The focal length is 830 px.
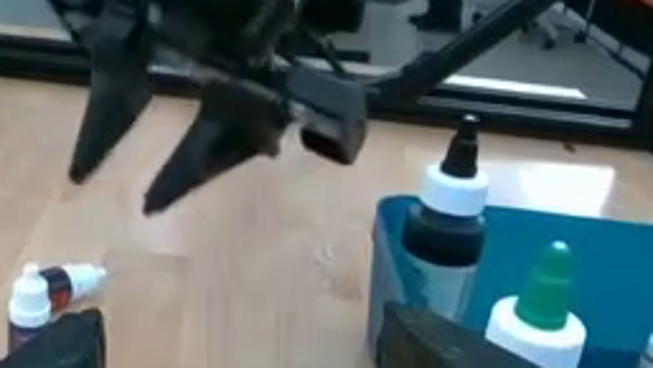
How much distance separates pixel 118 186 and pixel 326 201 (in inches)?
5.46

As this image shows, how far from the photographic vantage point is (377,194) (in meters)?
0.59

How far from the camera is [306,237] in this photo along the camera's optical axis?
50.8 cm

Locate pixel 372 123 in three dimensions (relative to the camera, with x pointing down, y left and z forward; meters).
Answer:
(-0.052, -0.035, 0.722)

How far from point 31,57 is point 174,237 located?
31.2 cm

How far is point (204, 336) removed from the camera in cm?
39.7

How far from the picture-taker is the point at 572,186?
2.169 ft

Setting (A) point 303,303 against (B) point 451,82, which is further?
(B) point 451,82

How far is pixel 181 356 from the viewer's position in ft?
1.24

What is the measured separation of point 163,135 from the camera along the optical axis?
62.5cm

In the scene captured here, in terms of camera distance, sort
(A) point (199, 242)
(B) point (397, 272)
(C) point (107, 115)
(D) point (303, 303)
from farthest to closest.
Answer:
(A) point (199, 242)
(D) point (303, 303)
(C) point (107, 115)
(B) point (397, 272)

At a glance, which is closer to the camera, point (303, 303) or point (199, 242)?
point (303, 303)

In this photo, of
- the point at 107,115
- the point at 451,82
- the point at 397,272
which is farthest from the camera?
the point at 451,82

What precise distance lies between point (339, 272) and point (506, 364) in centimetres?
38.7

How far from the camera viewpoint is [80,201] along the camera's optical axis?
1.638 ft

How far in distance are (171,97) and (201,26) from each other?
1.041ft

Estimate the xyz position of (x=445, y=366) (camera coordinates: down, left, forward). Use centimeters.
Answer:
(1.9, -1.2, 8.9)

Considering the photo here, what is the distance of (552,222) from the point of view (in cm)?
42.3

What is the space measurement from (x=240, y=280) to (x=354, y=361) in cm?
8.4

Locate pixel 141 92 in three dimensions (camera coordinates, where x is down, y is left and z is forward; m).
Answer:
(-0.048, 0.098, 0.423)

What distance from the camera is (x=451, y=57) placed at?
729 mm

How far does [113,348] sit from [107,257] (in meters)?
0.08
